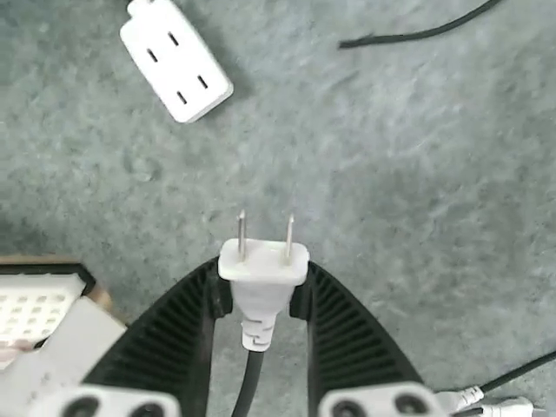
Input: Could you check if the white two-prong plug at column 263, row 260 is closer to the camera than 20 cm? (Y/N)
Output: Y.
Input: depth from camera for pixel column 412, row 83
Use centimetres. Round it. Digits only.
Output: 20
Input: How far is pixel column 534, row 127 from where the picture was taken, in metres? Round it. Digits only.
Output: 0.22
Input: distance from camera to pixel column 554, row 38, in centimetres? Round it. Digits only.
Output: 20
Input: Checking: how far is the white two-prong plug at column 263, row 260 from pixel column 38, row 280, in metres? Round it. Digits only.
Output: 0.18
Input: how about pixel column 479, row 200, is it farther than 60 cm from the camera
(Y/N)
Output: N.
